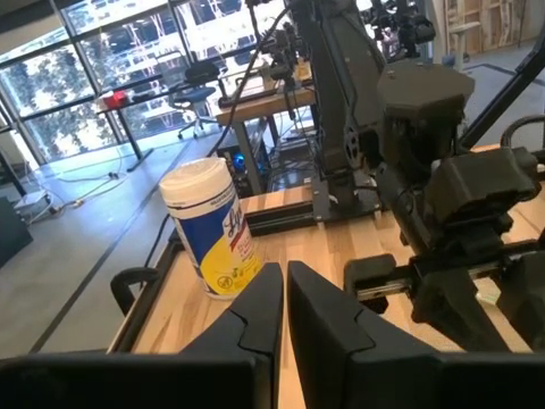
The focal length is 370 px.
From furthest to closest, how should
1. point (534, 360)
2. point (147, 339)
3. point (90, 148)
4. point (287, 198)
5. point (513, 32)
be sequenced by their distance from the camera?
point (90, 148) → point (513, 32) → point (287, 198) → point (147, 339) → point (534, 360)

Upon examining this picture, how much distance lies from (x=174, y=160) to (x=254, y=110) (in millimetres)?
2806

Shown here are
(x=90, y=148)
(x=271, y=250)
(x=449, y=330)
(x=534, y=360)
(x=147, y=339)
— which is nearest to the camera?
(x=534, y=360)

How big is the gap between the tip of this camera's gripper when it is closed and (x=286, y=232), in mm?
624

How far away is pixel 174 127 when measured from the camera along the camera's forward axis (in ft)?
16.029

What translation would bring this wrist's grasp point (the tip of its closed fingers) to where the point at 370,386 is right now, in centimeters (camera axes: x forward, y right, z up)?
(-5.9, 1.0, -0.5)

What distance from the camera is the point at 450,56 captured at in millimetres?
2740

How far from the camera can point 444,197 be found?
24.8cm

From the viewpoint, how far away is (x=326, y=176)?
0.678m

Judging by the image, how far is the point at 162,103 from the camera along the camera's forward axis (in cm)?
474.4

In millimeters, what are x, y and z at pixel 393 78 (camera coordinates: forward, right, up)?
(291, 93, 97)

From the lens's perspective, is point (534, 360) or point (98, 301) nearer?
point (534, 360)

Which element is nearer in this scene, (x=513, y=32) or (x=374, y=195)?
(x=374, y=195)

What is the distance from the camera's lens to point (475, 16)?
4335 mm

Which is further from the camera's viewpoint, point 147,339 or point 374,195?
point 374,195

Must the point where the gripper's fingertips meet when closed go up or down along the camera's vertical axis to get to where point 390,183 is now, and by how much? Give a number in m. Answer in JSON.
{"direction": "up", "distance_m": 0.038}

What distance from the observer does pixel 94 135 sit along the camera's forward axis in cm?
505.1

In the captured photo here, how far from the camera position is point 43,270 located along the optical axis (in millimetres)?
2837

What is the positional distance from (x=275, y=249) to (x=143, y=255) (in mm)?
2190

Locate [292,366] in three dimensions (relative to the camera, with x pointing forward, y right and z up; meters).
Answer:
(0.454, 0.024, -0.200)

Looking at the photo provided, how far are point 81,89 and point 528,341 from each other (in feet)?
18.161

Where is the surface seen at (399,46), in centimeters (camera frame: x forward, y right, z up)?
(184.0, 61.9, 77.8)

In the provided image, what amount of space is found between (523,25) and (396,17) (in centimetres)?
359.5

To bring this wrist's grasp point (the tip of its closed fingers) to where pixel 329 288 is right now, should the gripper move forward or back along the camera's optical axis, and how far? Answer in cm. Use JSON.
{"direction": "back", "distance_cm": 2.3}

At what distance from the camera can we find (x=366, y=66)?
1.299 feet

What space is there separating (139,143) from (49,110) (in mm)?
1339

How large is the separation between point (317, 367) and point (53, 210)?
183.04 inches
